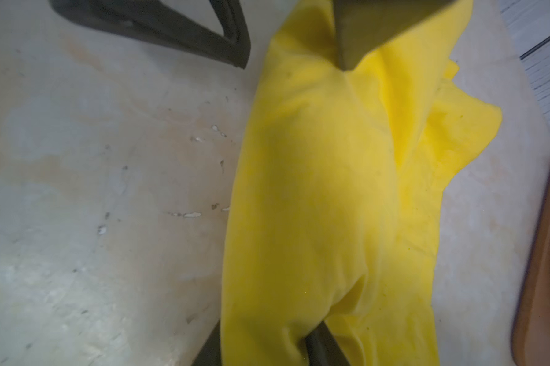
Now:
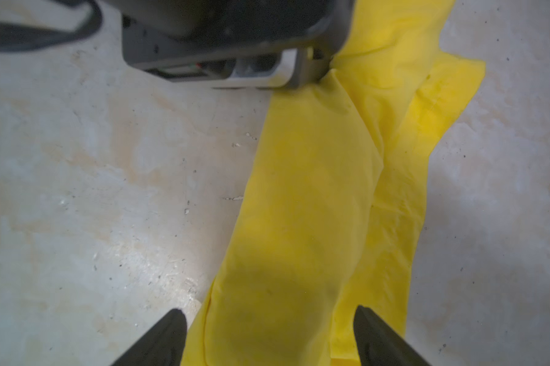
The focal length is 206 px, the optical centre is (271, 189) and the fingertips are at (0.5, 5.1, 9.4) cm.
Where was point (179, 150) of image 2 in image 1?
[102, 132]
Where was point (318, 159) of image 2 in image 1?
[345, 165]
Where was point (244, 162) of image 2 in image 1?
[205, 164]
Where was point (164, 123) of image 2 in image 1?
[78, 85]
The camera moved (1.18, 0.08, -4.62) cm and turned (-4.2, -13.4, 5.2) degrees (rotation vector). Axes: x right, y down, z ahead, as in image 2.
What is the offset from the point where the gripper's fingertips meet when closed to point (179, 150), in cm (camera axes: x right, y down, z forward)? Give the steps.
Match in image 1: (102, 132)
Lens distortion: small
Corrected for the turn = (102, 132) rotated by (4.2, 13.4, -5.2) degrees = (164, 137)
Disparity in x = 164 - 179 = -15 px
Pixels from centre = 164 - 271 = -107 px
Depth = (focal length * move right - pixels from centre * move ahead) / disparity = (206 * 1.18 - (-107) * (-4.62)) / (-15) = (243.08 - 494.34) / (-15) = -251.26 / (-15) = 16.8 cm
Right of the camera: about -7.4 cm
Down from the camera: about -3.0 cm
Offset = (right, down, depth) - fingertips = (-7.4, -3.0, 16.8) - (0.5, 5.1, 9.4) = (-7.9, -8.1, 7.4) cm
Between the fingers? no
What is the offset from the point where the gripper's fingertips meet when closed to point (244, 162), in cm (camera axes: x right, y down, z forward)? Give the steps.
Match in image 1: (205, 164)
Lens distortion: small
Corrected for the turn = (205, 164) rotated by (4.2, 13.4, -5.2) degrees = (252, 154)
Disparity in x = 252 - 244 = 8 px, too small to triangulate
Depth by eye: about 17.6 cm
Right of the camera = (x - centre x) * depth / focal length = (244 - 271) * 17.6 / 206 = -2.3 cm
Down from the camera = (y - centre y) * depth / focal length = (162 - 189) * 17.6 / 206 = -2.3 cm
Offset = (right, down, depth) - fingertips = (-2.3, -2.3, 17.6) - (0.5, 5.1, 9.4) = (-2.8, -7.4, 8.2) cm
Between the fingers? no
